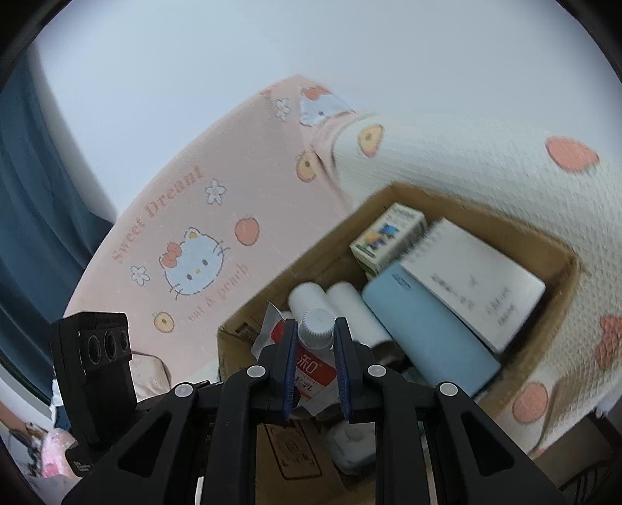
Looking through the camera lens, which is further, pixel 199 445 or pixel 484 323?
pixel 484 323

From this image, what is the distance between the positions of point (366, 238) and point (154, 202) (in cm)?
44.3

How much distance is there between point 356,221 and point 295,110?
326 millimetres

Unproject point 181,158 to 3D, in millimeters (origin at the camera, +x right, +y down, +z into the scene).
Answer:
(-275, -220, 419)

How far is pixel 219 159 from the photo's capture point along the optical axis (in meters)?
0.441

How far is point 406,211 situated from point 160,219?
18.48 inches

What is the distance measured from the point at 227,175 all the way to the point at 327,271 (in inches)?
12.83

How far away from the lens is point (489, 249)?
0.175 m

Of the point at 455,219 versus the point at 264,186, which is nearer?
the point at 455,219

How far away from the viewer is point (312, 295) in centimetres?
26.4

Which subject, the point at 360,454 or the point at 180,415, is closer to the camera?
the point at 180,415

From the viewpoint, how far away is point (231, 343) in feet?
0.876

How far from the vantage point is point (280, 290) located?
0.929 ft

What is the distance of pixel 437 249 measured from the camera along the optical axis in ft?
0.688

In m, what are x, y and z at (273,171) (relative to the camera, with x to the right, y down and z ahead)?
(-0.080, -0.192, 0.481)

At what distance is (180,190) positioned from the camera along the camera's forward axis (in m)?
0.439

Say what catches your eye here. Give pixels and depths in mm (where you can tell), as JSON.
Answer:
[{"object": "spiral notebook", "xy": [474, 287], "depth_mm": 169}, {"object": "box", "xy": [555, 248]}, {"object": "dark blue curtain", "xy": [34, 186]}]

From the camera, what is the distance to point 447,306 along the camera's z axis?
0.178 metres
